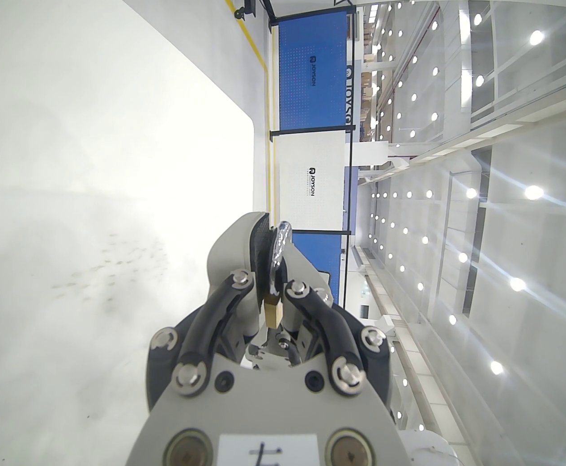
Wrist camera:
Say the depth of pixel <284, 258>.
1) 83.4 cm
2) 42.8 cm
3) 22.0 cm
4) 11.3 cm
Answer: 4
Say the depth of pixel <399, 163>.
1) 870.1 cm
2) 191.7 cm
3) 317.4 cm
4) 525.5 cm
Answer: 4
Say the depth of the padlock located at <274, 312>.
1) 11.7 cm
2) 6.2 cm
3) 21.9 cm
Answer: 1
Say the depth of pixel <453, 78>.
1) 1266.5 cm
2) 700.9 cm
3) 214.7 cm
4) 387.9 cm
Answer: 4
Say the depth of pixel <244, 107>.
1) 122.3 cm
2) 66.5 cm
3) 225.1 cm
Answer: 3
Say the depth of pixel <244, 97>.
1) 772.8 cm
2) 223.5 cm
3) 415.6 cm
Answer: 2
